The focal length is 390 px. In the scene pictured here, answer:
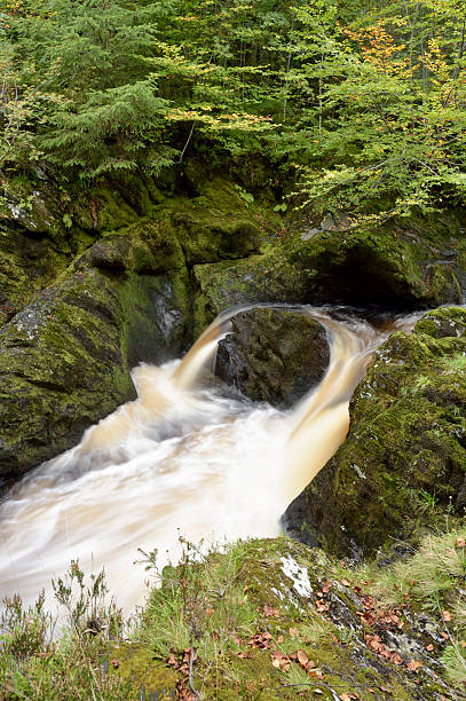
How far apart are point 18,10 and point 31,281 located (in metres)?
7.01

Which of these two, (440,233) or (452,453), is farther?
(440,233)

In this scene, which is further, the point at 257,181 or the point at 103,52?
the point at 257,181

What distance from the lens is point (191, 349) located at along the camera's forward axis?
8.66 meters

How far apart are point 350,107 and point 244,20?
406cm

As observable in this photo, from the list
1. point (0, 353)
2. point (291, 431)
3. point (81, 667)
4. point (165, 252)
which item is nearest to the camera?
point (81, 667)

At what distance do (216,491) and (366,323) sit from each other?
5.20 metres

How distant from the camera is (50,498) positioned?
5172mm

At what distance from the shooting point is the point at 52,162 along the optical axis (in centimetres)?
815

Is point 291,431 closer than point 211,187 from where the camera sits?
Yes

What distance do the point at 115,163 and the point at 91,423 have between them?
525 centimetres

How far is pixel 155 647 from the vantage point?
70.6 inches

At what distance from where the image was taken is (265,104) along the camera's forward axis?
1165cm

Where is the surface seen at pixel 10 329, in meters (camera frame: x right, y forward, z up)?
(-3.28, 5.79, 0.31)

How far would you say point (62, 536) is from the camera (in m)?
4.64

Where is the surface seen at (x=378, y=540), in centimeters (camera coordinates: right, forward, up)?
(127, 342, -166)

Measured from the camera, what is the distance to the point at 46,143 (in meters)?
7.42

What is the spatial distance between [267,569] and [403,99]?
28.0 ft

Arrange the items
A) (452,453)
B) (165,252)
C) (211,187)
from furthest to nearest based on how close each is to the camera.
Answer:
(211,187)
(165,252)
(452,453)

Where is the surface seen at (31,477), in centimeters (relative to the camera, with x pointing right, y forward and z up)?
(-276, 535, -173)

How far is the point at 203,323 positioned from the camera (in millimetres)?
8922

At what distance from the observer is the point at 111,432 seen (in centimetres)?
629

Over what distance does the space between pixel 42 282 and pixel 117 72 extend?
5.00 meters
